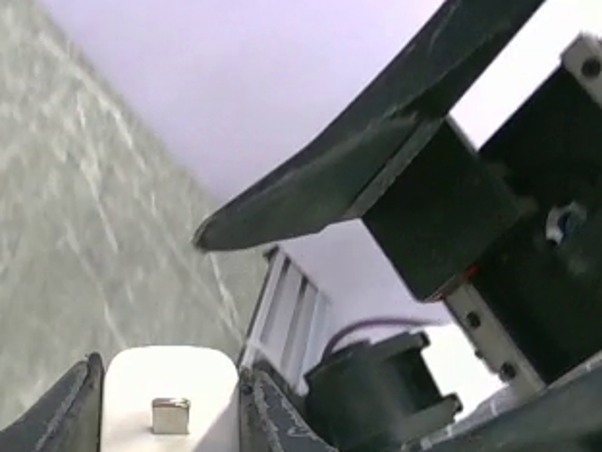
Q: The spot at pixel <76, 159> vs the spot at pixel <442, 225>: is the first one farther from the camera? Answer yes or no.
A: Yes.
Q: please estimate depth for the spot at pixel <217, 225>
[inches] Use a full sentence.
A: The estimated depth of the spot at pixel <217, 225> from the camera is 8.7 inches.
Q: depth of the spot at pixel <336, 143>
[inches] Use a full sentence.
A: From the viewpoint of this photo, the spot at pixel <336, 143> is 8.8 inches away.
